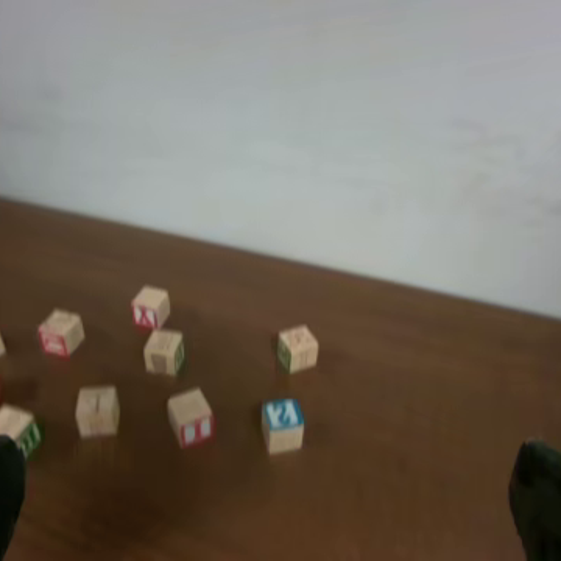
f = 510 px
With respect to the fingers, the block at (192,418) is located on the left.
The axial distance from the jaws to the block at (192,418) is 266 millimeters.
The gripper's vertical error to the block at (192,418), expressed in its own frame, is 212 millimeters down.
